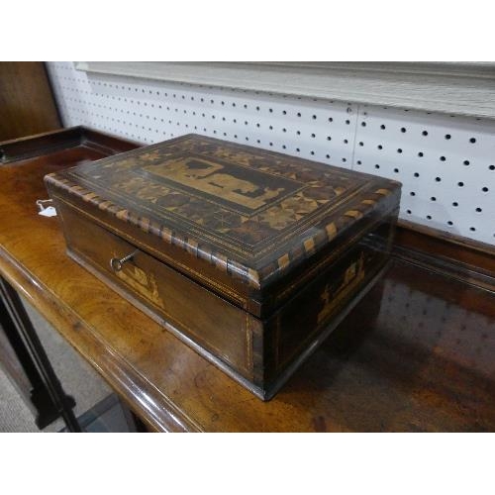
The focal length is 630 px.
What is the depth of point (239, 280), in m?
0.567
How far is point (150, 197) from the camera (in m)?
0.692
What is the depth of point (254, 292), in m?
0.557
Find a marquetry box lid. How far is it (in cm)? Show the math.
Location: (230, 212)
Edge pixels: (49, 188), (396, 206)
Size in the image = sqrt((396 - 49)**2 + (206 - 188)**2) = 347 px
True size ~ 37.0 cm
Depth = focal length * true size / size in the image = 630 * 37.0 / 347 = 67.2 cm
